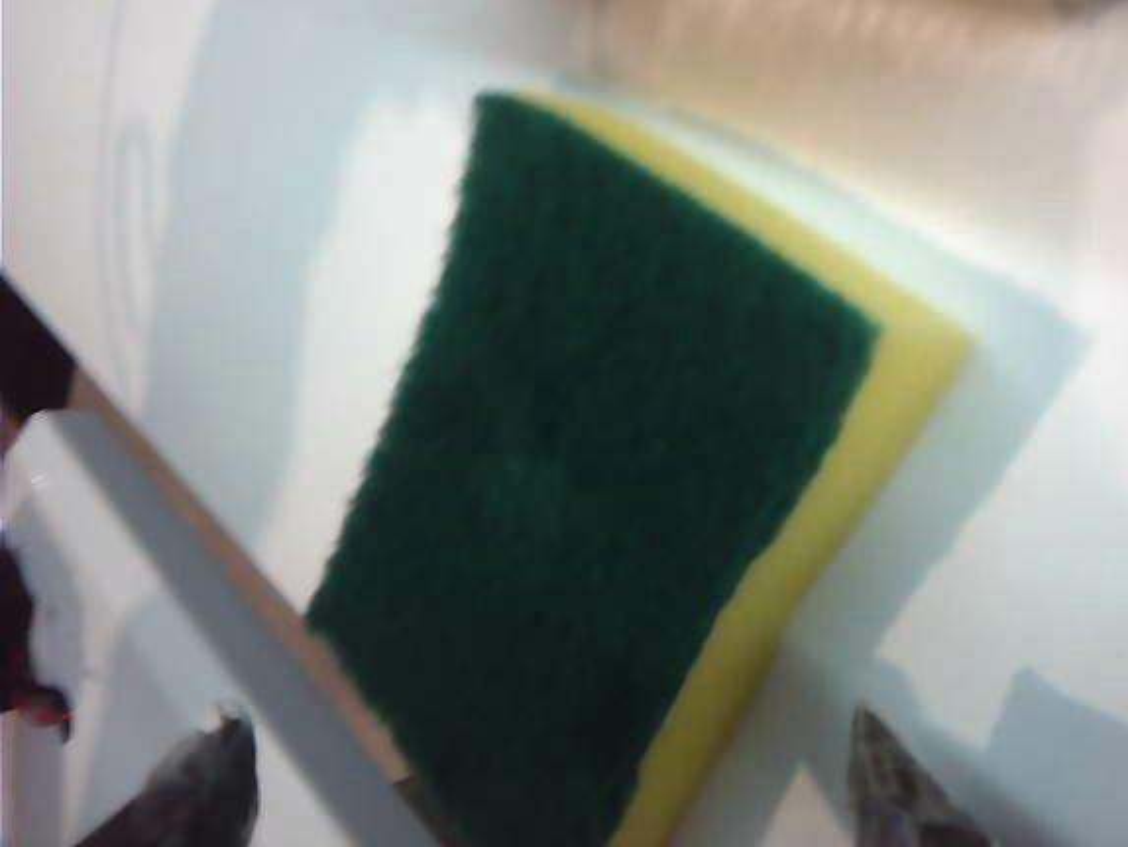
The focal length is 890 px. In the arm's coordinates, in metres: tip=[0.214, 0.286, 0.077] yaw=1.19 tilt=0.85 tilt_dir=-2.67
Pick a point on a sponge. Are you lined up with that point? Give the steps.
Sponge: pixel (557, 690)
Spot straight below the gripper: (691, 664)
Gap right in the picture ≈ -0.022 m
Gap up in the picture ≈ -0.009 m
Picture right, in the arm's axes = (cos(yaw), sin(yaw)) = (cos(1.19), sin(1.19)) = (0.372, 0.928)
Picture up, in the arm's axes = (-sin(yaw), cos(yaw)) = (-0.928, 0.372)
Move = gap right × picture right + gap up × picture up = -0.022 × (0.372, 0.928) + (-0.009) × (-0.928, 0.372) = (0.000, -0.024) m
Target = tip + move = (0.214, 0.286) + (0.000, -0.024) = (0.214, 0.262) m
Length of the move = √(0.000² + (-0.024)²) = 0.024 m
Lined up (within 0.02 m)? 0.024 ≥ 0.02, so no
